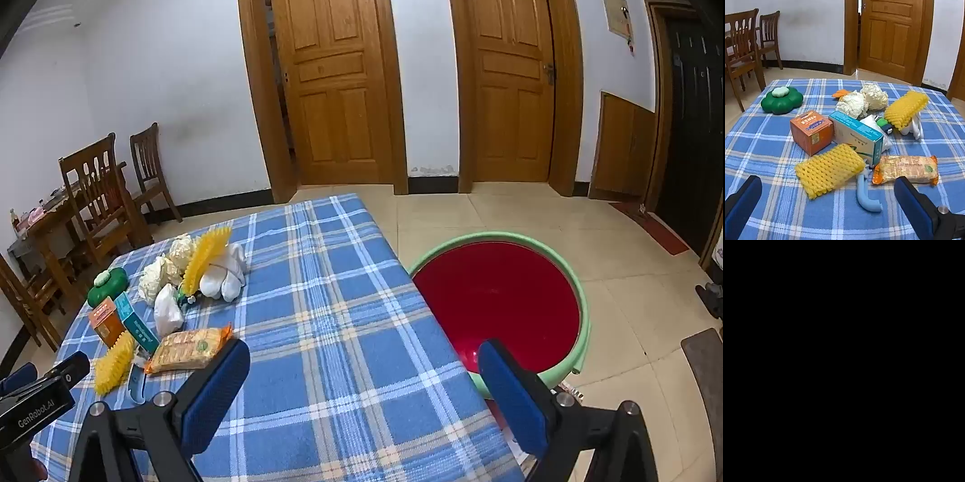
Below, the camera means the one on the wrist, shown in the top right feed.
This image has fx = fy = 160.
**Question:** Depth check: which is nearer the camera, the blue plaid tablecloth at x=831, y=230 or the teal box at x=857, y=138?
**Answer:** The blue plaid tablecloth.

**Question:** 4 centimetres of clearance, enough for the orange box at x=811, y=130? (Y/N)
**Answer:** N.

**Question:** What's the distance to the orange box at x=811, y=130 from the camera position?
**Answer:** Approx. 21.4 centimetres.

